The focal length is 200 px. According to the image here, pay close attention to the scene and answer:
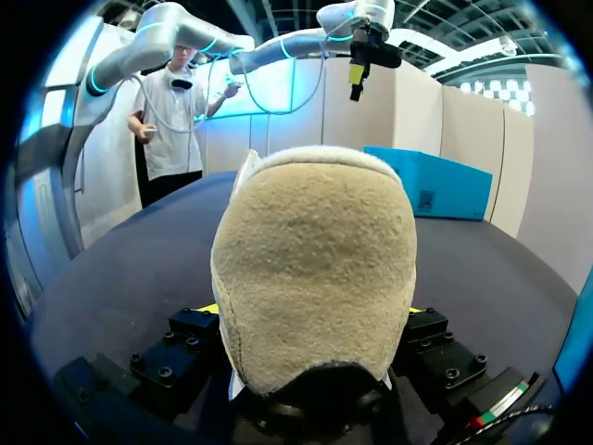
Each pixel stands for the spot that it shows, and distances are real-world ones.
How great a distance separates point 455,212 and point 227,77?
2.020 metres

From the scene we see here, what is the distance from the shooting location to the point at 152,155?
2.369 ft

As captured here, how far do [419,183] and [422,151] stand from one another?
1.687 metres

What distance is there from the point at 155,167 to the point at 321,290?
112.2 centimetres

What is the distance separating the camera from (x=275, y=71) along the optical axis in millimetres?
1312

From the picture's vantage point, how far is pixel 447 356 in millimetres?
46

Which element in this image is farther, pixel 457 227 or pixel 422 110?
pixel 422 110

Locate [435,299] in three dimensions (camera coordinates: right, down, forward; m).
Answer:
(0.128, 0.073, 0.159)

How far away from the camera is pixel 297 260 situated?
54mm

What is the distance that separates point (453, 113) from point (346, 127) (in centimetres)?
128.0

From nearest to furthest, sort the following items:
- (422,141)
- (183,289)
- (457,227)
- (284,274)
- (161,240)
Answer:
(284,274), (183,289), (161,240), (457,227), (422,141)

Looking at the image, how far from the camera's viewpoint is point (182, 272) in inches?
7.10

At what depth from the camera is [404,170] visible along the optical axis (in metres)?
0.399

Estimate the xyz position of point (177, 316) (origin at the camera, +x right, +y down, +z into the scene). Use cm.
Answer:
(-6.1, 4.1, 6.8)

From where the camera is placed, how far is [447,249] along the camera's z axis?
0.252 meters

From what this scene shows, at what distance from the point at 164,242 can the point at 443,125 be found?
247.6 cm

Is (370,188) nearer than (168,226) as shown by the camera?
Yes

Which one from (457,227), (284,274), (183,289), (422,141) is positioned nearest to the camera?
(284,274)

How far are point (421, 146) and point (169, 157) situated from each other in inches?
81.09

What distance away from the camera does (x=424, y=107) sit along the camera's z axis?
1.412 meters

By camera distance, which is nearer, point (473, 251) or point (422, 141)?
point (473, 251)

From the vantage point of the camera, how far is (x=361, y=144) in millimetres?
1640

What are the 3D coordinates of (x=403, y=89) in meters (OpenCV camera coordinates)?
(0.847, -1.244, 1.272)
